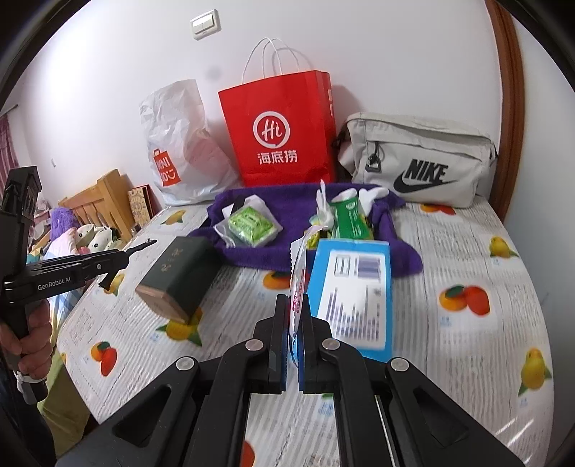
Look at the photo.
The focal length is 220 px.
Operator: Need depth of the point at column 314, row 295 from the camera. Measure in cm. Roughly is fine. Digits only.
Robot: 21
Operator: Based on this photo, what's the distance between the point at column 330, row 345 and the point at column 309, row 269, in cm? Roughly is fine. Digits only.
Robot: 23
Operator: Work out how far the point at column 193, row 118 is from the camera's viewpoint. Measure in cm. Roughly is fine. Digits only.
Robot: 41
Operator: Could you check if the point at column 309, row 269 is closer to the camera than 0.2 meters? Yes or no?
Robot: No.
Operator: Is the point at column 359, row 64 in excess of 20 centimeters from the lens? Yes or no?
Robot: Yes.
